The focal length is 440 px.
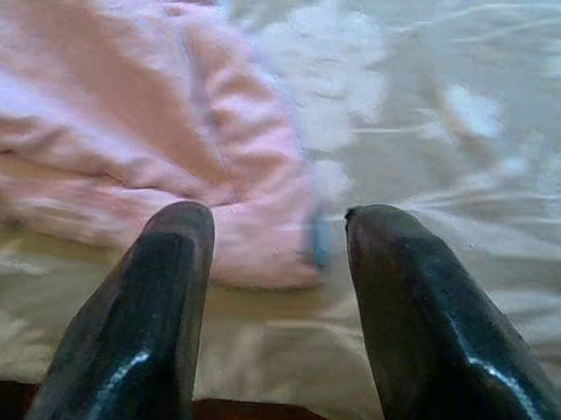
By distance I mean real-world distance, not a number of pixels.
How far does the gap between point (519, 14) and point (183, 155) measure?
0.260 metres

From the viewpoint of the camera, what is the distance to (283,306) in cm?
26.4

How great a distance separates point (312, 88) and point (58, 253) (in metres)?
0.201

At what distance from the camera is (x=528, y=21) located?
307mm

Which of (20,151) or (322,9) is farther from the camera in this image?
(322,9)

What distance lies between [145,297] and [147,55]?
236mm

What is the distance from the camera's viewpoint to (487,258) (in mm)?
267

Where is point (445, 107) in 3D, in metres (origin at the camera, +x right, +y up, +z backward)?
(0.110, 0.069, -0.291)

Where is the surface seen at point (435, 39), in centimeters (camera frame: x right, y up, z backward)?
(11.0, 12.2, -30.5)

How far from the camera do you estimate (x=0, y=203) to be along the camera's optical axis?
25.9 centimetres

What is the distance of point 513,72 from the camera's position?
297 mm

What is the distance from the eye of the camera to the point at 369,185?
0.912 feet

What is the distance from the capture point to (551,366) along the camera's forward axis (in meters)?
0.261

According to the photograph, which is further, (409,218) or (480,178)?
(480,178)

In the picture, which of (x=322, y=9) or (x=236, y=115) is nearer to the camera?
(x=236, y=115)

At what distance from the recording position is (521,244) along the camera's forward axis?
0.267m

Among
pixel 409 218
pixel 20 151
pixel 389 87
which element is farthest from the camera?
pixel 389 87

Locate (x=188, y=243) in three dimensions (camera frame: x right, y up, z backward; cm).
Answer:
(-1.6, -0.6, -7.3)

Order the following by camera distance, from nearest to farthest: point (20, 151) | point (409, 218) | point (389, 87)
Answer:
point (409, 218) < point (20, 151) < point (389, 87)

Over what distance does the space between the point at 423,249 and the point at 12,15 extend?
32.0 centimetres

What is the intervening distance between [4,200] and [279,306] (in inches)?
7.18

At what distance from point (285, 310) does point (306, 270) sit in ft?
0.108

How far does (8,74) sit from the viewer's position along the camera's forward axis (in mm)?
263
